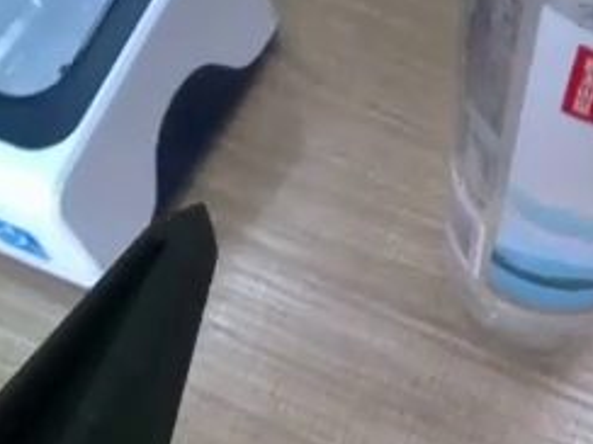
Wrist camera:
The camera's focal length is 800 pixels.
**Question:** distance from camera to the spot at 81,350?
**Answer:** 3.9 in

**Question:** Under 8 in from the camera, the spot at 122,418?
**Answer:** yes

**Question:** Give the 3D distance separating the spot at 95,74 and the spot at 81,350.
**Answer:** 5.5 in

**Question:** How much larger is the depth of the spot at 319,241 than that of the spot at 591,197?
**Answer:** 4.6 in

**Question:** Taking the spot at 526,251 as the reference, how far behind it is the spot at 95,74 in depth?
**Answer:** 2.2 in

